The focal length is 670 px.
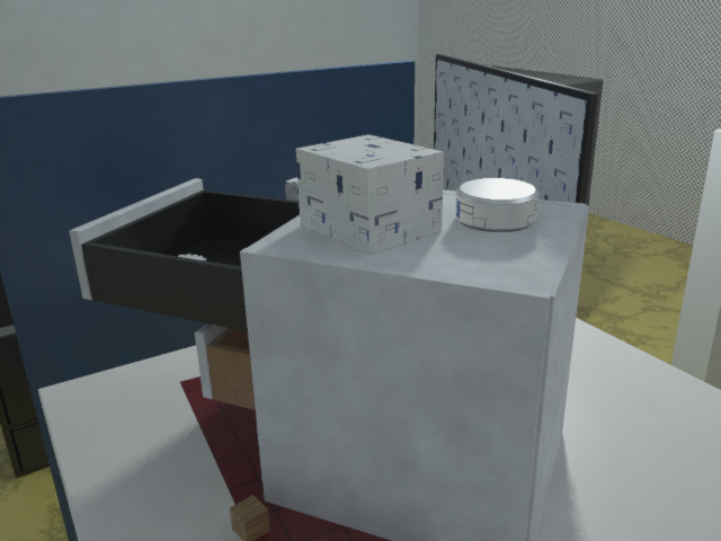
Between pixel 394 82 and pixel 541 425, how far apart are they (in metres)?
0.981

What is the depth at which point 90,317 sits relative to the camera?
4.052 feet

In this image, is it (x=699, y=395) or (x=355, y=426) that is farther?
(x=699, y=395)

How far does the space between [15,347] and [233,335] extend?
108.7cm

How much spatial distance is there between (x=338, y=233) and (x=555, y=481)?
397 mm

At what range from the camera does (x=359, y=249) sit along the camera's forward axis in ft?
2.079

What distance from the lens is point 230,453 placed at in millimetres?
838

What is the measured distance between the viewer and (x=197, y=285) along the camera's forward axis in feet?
2.303

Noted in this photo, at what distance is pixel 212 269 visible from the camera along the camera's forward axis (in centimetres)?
68.6

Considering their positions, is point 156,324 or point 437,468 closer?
point 437,468

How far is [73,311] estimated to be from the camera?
47.86 inches

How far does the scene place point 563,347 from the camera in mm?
695

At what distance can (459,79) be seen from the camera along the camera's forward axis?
110.7 centimetres

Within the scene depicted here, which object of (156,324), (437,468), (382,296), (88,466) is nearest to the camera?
(382,296)

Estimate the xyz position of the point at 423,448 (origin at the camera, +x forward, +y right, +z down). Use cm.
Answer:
(63.9, 6.0, 17.0)

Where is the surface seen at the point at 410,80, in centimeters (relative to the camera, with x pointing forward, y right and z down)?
(142.3, 10.7, -40.5)

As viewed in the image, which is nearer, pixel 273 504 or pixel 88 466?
pixel 273 504

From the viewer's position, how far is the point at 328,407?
2.191ft

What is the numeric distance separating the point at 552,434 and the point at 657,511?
0.487 feet

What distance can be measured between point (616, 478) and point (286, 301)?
451 mm

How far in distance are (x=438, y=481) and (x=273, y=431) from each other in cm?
18.4

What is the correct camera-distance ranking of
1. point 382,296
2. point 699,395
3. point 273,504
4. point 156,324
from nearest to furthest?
point 382,296 → point 273,504 → point 699,395 → point 156,324

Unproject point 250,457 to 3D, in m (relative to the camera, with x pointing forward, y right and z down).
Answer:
(0.831, -0.137, 0.232)
